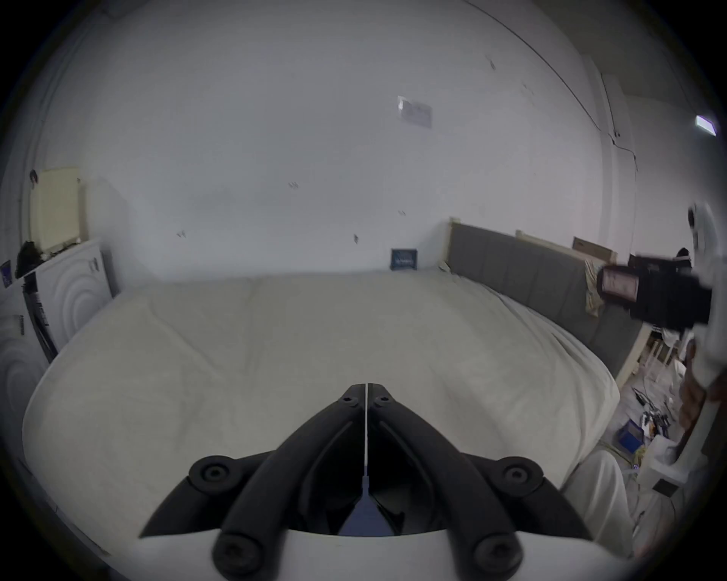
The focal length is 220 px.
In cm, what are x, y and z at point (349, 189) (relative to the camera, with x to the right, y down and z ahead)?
(-7.8, -54.2, 106.2)

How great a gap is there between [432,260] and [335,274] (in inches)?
25.95

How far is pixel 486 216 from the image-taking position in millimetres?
1389

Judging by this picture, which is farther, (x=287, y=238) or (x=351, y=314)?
(x=287, y=238)

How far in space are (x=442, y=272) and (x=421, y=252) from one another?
0.196m

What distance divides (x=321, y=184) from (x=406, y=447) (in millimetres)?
1149

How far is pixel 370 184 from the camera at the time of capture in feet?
3.558

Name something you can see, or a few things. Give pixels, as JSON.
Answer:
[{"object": "blue shirt", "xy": [367, 521]}]

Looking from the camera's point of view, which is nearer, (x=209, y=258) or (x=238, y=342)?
(x=238, y=342)

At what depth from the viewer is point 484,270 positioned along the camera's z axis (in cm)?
97.9

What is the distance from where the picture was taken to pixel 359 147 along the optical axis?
984 mm

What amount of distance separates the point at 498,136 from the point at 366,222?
51.36 inches

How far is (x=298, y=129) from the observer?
85.8 cm

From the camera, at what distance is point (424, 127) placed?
3.351ft

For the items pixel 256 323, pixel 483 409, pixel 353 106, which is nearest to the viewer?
pixel 483 409

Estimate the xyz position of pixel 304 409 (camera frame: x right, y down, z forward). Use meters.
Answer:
(-0.116, 0.232, 0.371)

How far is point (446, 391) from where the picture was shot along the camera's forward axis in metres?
0.432

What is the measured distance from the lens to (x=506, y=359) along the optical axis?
1.695ft
